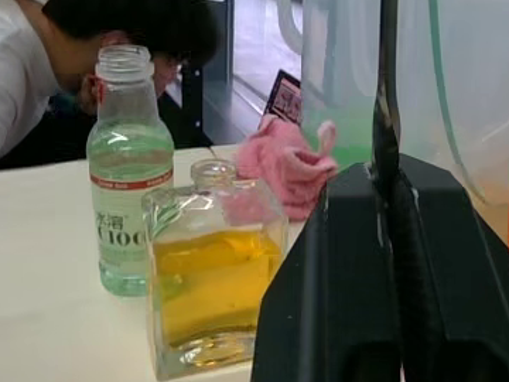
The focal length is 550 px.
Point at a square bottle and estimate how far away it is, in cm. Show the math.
Pixel: (212, 269)
Edges: (211, 157), (222, 366)
Apparent span = √((222 − 211)² + (366 − 157)²) = 209 px
Physical span ≈ 14.9 cm
Distance = focal length × physical span ÷ apparent span = 550 × 14.9 ÷ 209 = 39.2 cm
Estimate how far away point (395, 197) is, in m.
0.081
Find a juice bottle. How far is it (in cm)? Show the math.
Pixel: (127, 173)
Edges: (130, 45), (130, 296)
Apparent span = 296 − 45 = 251 px
Physical span ≈ 20.2 cm
Distance = focal length × physical span ÷ apparent span = 550 × 20.2 ÷ 251 = 44.3 cm
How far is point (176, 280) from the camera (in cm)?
35.8
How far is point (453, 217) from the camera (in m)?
0.072
